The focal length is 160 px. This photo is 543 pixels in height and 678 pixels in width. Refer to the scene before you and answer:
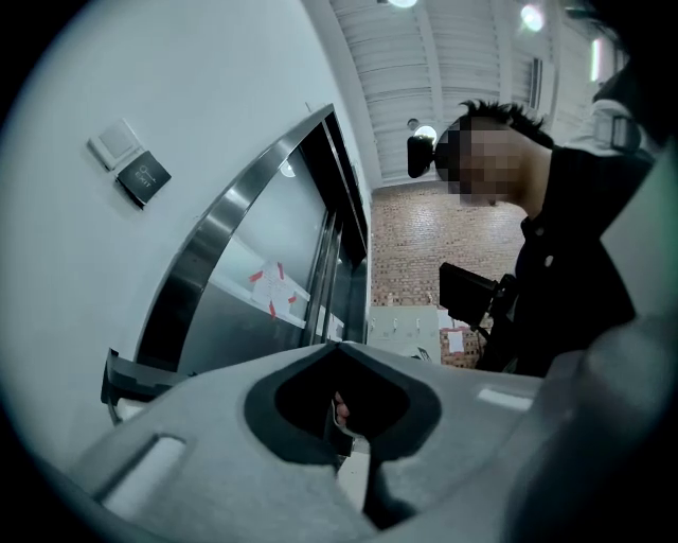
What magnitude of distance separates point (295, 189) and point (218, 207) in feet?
2.806

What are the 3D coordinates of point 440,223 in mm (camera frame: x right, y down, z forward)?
(2129, -966, 3015)

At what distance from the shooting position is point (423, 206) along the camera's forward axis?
3.450 metres

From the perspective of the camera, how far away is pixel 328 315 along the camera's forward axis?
1.277m

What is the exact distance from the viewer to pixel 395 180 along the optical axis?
14.277 ft

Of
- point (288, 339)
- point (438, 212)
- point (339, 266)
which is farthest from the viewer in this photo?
point (438, 212)

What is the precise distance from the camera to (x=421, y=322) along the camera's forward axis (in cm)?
178.4

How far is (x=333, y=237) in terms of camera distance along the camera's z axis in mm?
1670

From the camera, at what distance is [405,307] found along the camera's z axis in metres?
1.965

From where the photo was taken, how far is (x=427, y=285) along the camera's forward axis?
239.3 cm

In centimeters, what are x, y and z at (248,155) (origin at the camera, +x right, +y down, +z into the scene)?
(-31.5, -38.8, 43.5)

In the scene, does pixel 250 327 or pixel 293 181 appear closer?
pixel 250 327

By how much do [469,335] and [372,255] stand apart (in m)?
2.136

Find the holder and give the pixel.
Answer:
[123,381]

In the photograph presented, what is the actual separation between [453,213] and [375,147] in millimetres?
2557

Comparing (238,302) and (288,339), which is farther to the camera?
(288,339)

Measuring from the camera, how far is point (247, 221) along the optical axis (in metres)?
0.657

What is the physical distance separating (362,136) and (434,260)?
11.136 ft
